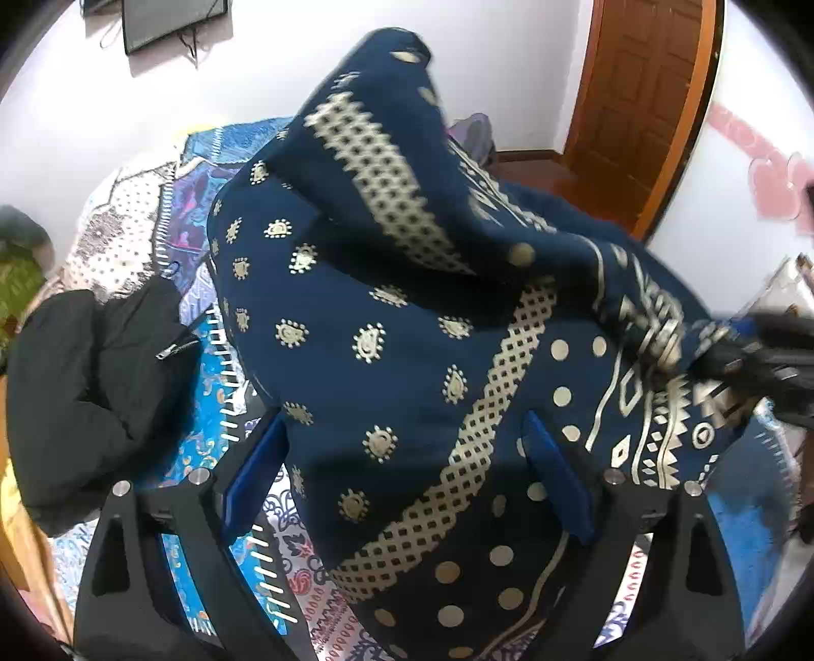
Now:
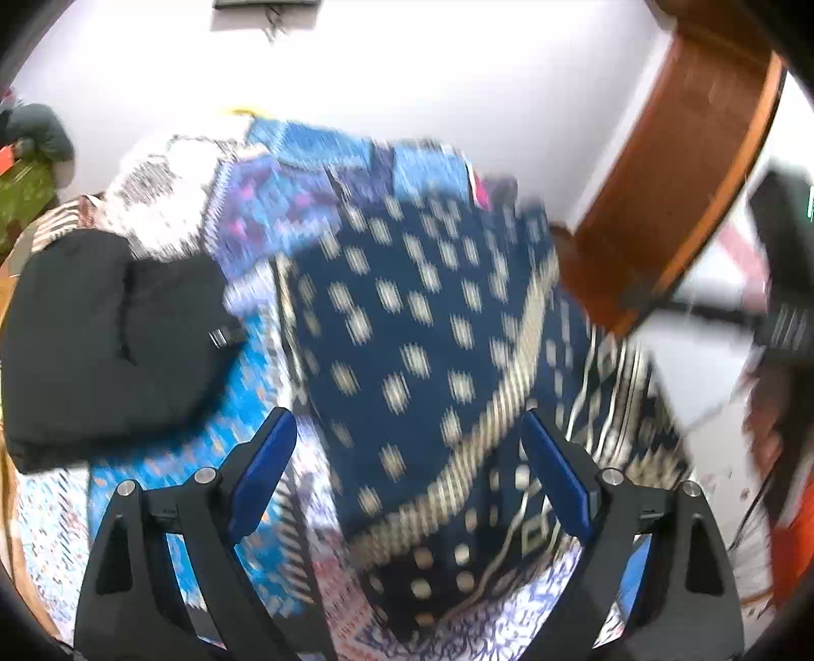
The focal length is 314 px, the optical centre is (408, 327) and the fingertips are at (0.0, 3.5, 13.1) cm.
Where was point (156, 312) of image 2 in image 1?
[120, 348]
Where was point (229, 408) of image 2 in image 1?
[195, 419]
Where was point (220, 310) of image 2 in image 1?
[174, 326]
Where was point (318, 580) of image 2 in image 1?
[297, 598]
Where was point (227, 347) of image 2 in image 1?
[178, 357]
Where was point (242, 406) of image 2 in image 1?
[205, 414]
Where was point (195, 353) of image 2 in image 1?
[152, 375]
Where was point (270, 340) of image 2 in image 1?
[218, 337]
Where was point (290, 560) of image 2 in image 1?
[265, 577]
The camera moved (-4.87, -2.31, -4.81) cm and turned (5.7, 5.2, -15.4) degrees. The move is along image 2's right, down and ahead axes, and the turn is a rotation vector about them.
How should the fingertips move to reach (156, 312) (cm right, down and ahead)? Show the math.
Match in image 1: (120, 348)
Lens distortion: too large to triangulate
Depth by eye: about 23.2 cm
Right of the camera: about -24.5 cm
Down from the camera: about -1.5 cm
From the fingertips = (right, down, depth) - fingertips = (-24.5, -1.5, 23.2) - (0.0, 3.5, 13.1) = (-24.5, -5.0, 10.1) cm
Between the fingers? no
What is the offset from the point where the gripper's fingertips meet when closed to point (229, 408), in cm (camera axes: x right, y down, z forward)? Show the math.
Match in image 1: (195, 419)
Lens distortion: too large to triangulate
Depth by eye: about 21.4 cm
Right of the camera: about -14.2 cm
Down from the camera: about 6.4 cm
From the fingertips = (right, down, depth) - fingertips = (-14.2, 6.4, 21.4) - (0.0, 3.5, 13.1) = (-14.2, 2.9, 8.3) cm
Between the fingers? no
